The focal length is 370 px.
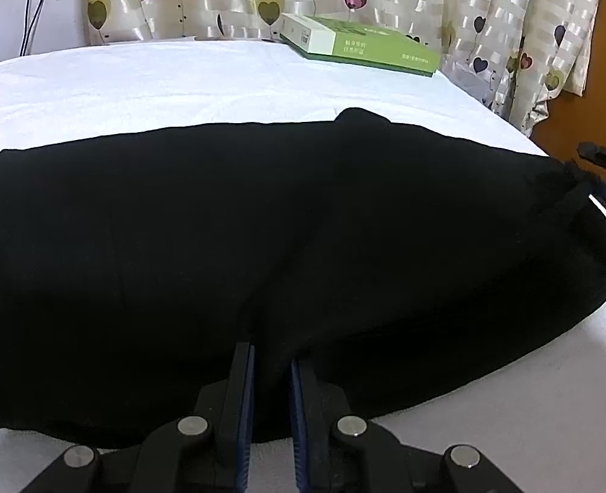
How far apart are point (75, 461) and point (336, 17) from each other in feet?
2.606

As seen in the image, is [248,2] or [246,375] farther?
[248,2]

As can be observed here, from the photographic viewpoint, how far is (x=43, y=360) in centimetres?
9.9

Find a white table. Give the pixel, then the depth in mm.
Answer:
[166,83], 328 mm

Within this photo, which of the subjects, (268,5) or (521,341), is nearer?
(521,341)

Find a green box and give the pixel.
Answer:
(360, 44)

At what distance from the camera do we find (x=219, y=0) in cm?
52.9

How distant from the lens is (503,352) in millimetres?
161

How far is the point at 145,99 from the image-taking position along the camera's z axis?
11.63 inches

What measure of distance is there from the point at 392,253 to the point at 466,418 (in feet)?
0.270

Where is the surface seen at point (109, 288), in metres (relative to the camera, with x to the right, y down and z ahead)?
(-0.067, 0.015, 0.116)

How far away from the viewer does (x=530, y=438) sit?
0.136 meters

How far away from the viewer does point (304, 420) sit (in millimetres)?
84

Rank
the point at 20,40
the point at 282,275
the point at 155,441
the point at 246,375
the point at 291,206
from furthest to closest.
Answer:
the point at 20,40
the point at 291,206
the point at 282,275
the point at 246,375
the point at 155,441

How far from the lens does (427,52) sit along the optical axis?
519 millimetres

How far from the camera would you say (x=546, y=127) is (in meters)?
0.911

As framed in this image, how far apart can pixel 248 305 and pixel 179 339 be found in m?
0.027

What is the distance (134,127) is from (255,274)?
195 millimetres

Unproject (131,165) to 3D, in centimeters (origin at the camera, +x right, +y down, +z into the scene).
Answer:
(-7.8, -3.8, 15.4)
